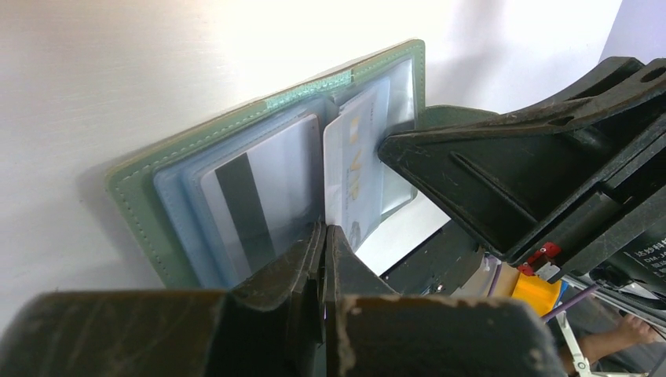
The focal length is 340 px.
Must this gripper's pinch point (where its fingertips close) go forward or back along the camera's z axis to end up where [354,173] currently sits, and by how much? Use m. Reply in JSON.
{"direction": "forward", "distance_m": 0.020}

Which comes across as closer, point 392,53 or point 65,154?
point 65,154

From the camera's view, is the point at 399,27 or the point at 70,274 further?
the point at 399,27

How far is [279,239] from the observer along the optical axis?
0.16 metres

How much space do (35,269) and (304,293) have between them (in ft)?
0.26

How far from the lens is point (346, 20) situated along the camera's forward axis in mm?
141

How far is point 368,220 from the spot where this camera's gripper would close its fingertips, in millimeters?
60

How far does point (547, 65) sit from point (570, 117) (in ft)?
0.93

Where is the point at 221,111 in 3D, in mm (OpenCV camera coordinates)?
(-40, -28, 116)

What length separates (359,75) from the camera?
156 mm

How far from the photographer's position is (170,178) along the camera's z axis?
0.365 ft

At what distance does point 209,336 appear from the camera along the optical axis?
0.105 feet

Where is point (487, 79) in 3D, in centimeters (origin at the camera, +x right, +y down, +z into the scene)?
(11.7, -8.8, 26.4)

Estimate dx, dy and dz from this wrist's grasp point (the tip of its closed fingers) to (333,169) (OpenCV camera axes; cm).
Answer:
(0.3, -2.7, 0.3)

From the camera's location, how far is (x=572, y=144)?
139mm

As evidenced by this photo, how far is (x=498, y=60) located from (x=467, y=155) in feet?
0.51

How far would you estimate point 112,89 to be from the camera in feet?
0.30

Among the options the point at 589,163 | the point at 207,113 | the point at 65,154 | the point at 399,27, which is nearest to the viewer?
the point at 65,154

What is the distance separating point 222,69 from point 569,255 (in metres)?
0.16

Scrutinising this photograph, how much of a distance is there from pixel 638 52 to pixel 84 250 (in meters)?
0.73

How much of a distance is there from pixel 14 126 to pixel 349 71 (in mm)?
115

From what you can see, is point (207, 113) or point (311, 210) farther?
point (311, 210)

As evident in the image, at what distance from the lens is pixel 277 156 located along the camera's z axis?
140mm

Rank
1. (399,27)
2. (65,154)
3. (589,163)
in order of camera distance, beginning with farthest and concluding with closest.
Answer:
(399,27) → (589,163) → (65,154)

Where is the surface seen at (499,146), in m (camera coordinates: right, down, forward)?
(0.072, -0.021, 0.152)

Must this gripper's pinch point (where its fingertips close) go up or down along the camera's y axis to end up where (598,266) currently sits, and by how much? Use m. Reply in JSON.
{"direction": "down", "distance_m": 0.021}

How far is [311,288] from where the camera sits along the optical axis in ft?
0.30
